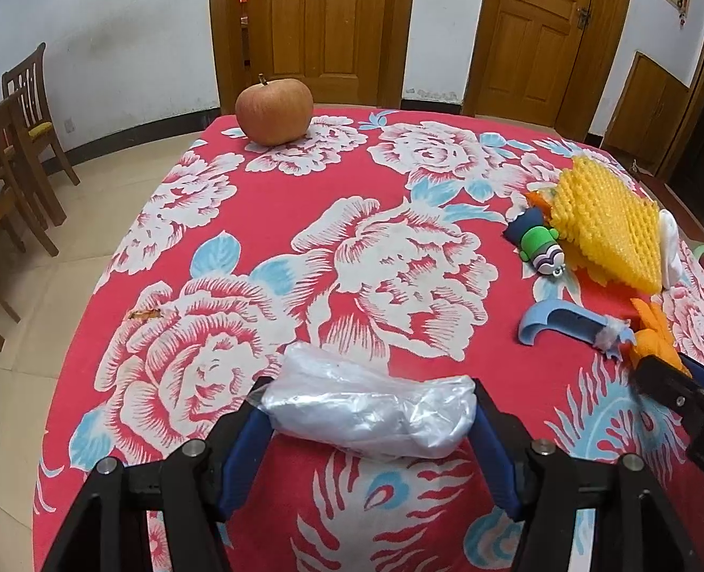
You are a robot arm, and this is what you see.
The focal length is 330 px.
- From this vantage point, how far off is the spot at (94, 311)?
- about 156 mm
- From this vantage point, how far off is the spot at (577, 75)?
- about 1476 mm
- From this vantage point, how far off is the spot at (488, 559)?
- about 85 mm
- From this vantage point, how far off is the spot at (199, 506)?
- about 52 mm
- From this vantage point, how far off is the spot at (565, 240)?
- about 190 mm
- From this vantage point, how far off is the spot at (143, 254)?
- about 188 mm
